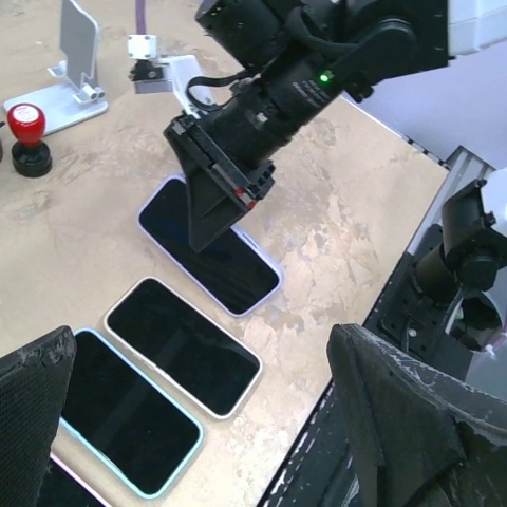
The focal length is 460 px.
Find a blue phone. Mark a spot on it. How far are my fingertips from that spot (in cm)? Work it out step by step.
Where the fingertips would meet: at (211, 334), depth ~ 14.8 cm
Blue phone: at (124, 417), depth ~ 38.6 cm
Forward = object depth - fingertip depth = 38.6 - 14.8 = 23.8 cm
Right of the fingertips ~ -8.7 cm
Down from the fingertips ~ 11.1 cm
Straight-line distance = sqrt(forward**2 + right**2 + down**2) = sqrt(23.8**2 + (-8.7)**2 + 11.1**2) = 27.7 cm
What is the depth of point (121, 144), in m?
0.56
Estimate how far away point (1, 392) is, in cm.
9.7
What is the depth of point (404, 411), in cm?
9.5
